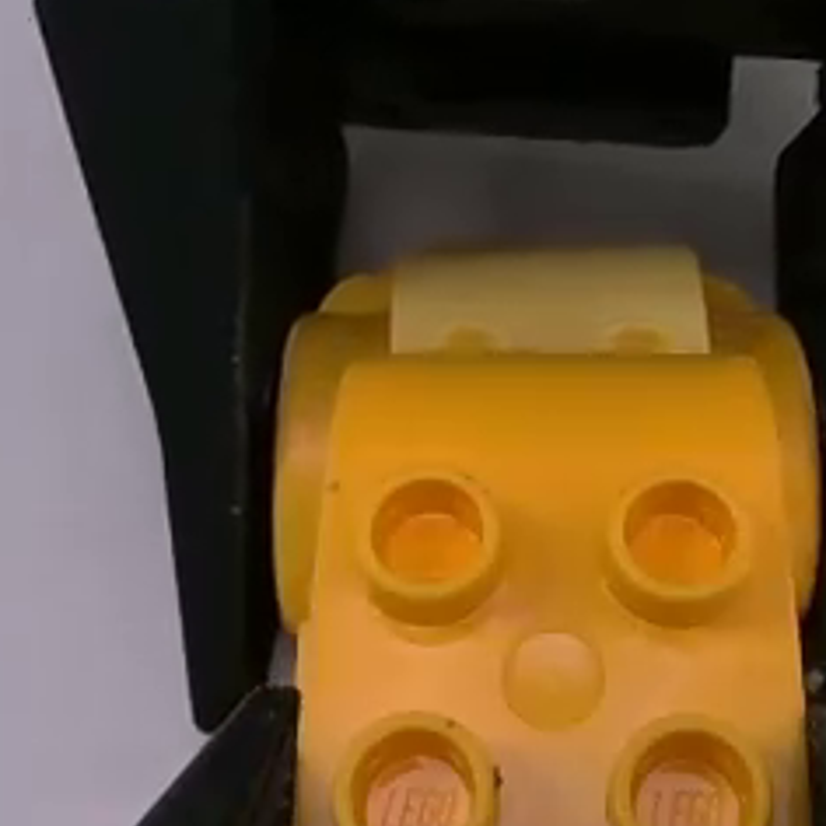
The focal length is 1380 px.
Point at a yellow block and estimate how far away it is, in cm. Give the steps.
Position in the image: (540, 547)
Endpoints: (299, 668), (799, 668)
Size in the image = 799 - 299 = 500 px
Physical size ≈ 3.2 cm
Depth = focal length * physical size / size in the image = 1380 * 3.2 / 500 = 8.8 cm
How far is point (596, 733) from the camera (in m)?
0.086
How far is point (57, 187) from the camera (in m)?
0.191
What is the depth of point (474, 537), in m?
0.094
